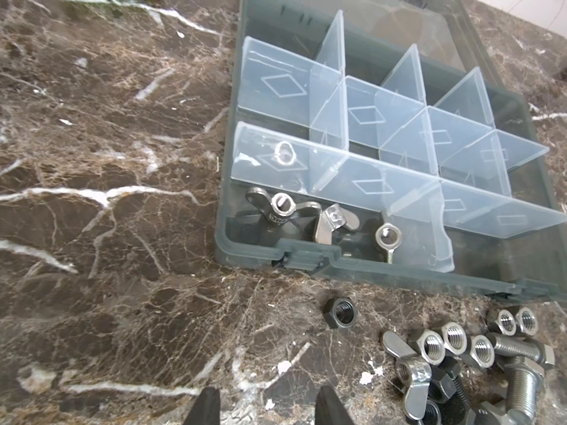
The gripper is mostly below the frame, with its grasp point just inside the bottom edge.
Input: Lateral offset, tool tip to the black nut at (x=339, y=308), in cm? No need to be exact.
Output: right: 6 centimetres
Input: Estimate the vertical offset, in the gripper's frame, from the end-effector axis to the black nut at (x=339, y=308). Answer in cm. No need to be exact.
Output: down: 4 centimetres
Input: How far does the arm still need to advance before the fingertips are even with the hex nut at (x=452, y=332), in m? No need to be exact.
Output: 0.11 metres
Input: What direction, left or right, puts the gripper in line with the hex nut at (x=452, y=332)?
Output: right
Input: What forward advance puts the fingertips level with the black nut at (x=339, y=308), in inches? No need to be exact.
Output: 4 inches
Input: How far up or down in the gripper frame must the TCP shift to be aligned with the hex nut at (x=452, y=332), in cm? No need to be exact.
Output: down: 7 centimetres
